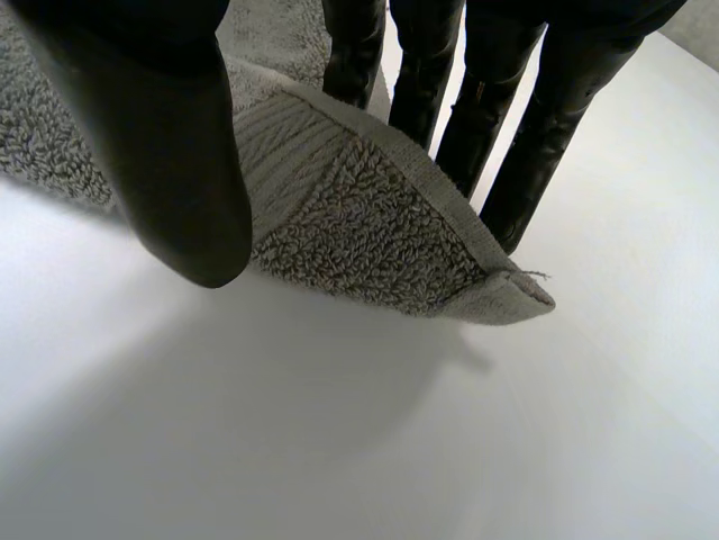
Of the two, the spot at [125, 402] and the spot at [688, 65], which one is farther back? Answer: The spot at [688, 65]
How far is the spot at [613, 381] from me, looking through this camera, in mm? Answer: ~195 millimeters
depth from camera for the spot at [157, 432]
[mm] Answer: ~141 millimeters
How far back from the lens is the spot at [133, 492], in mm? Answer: ~132 millimeters
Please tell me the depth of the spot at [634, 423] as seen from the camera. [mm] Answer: ~188 millimeters
